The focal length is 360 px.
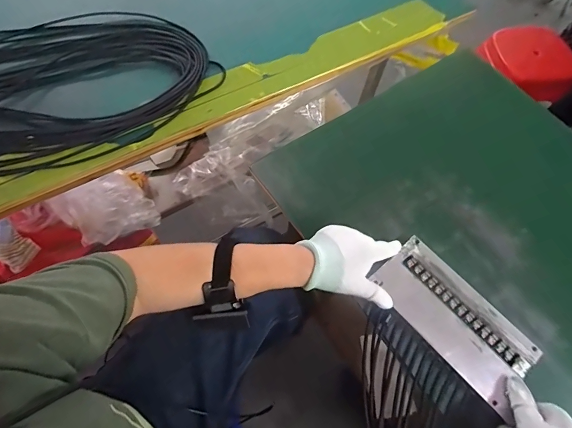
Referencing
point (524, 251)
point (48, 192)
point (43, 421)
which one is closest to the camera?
point (43, 421)

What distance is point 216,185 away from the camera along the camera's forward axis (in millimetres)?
924

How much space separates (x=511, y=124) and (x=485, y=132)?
42mm

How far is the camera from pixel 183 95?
564 mm

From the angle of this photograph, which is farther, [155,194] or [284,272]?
[155,194]

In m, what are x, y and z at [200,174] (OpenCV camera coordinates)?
(-0.214, -0.099, 0.900)

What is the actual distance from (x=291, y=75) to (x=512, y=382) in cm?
53.5

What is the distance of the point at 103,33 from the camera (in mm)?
610

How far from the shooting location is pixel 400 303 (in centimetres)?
44.5

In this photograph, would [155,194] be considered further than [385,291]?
Yes

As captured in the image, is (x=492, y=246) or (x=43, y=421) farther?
(x=492, y=246)

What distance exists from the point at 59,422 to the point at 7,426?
4.2cm

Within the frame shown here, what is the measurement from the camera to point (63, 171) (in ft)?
1.644

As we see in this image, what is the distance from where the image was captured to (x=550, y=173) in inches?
23.15

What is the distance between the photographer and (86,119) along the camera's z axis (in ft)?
1.748

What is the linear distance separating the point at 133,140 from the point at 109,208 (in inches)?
11.93

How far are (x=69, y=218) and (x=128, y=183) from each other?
156 mm

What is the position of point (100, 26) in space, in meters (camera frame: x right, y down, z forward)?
(-0.322, -0.326, 0.621)

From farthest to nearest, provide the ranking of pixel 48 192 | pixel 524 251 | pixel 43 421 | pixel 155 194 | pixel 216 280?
1. pixel 155 194
2. pixel 524 251
3. pixel 48 192
4. pixel 216 280
5. pixel 43 421

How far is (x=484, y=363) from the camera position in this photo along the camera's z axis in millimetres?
418

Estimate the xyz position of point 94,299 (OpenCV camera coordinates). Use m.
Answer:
(-0.173, 0.078, 0.324)

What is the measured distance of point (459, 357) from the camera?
0.423 meters

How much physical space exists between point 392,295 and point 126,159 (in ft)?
1.367
